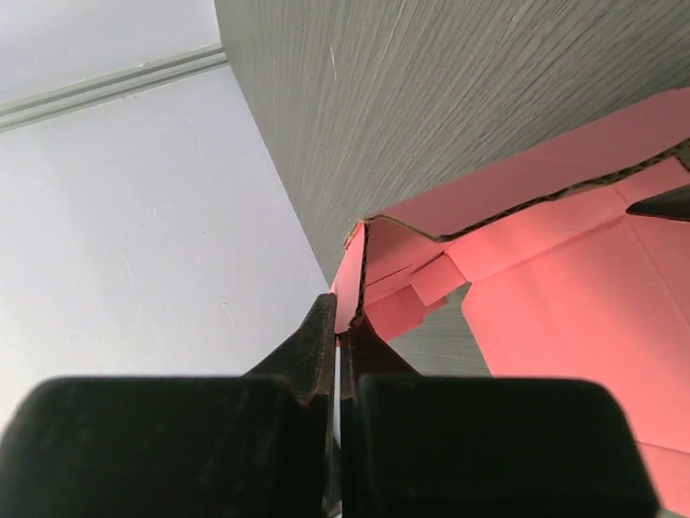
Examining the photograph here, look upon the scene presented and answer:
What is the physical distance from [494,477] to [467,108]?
0.176 m

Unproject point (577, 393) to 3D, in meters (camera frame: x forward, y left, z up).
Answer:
(0.034, -0.019, -0.011)

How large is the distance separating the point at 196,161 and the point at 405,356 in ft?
1.720

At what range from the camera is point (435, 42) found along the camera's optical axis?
0.183m

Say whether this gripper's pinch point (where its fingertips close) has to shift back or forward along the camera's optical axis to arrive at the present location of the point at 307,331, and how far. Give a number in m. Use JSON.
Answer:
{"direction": "back", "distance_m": 0.040}

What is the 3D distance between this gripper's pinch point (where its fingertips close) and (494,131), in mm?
96

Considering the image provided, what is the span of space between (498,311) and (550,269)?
0.049 m

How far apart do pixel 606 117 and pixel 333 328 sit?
97 millimetres

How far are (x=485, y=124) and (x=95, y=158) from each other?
0.731 metres

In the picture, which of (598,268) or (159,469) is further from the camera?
(598,268)

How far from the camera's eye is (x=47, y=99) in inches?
27.09

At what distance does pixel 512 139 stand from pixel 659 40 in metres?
0.062

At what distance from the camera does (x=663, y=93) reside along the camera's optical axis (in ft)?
0.348

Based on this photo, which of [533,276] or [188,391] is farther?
[533,276]

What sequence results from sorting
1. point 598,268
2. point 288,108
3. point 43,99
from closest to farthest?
point 598,268 < point 288,108 < point 43,99

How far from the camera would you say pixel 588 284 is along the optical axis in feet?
0.509

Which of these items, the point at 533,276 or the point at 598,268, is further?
the point at 533,276

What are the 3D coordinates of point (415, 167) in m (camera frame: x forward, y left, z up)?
(0.247, -0.040, 0.053)

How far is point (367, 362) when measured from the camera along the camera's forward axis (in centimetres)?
8.9

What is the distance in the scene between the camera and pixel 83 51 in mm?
644

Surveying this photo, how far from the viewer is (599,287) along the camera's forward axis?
0.494 feet

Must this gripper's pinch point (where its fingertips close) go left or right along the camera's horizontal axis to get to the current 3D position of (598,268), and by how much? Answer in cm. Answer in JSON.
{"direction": "right", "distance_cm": 9.2}

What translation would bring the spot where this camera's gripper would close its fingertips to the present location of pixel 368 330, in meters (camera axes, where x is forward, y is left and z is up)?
(-0.038, -0.008, -0.001)

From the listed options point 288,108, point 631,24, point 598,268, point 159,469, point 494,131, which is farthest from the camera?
point 288,108

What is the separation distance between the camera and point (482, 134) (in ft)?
0.586

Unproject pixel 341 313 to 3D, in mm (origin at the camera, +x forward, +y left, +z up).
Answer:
(124, 2, -16)

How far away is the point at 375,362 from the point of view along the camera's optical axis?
8.9cm
